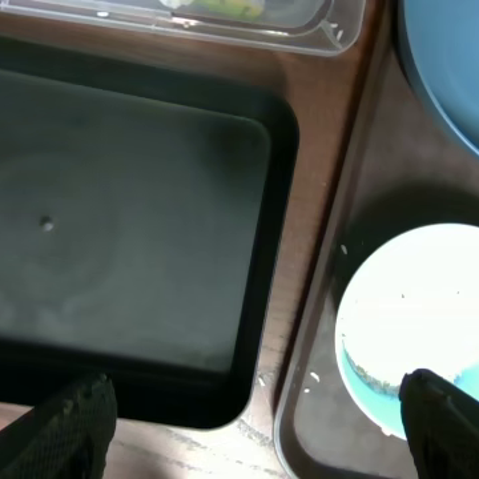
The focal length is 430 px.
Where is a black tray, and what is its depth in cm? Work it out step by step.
Location: (57, 192)
Edges: (15, 402), (65, 52)
Apparent size = sqrt((65 - 15)^2 + (402 - 52)^2) = 354 px
True size: about 19.7 cm
Distance = focal length * true size / apparent size = 430 * 19.7 / 354 = 23.9 cm
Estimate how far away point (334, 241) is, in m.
0.27
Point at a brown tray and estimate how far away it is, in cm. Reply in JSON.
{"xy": [415, 184], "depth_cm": 27.5}
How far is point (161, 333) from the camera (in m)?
0.27
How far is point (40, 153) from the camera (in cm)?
25.8
